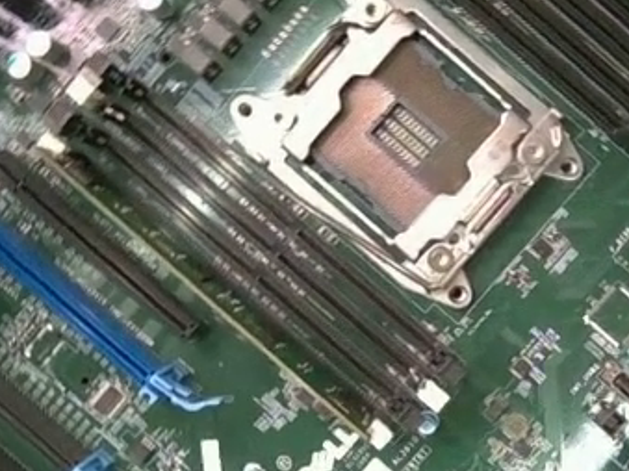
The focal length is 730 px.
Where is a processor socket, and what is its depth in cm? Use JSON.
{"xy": [401, 132], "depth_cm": 24.3}
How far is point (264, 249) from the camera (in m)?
0.243
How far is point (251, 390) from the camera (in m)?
0.250
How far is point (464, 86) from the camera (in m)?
0.241
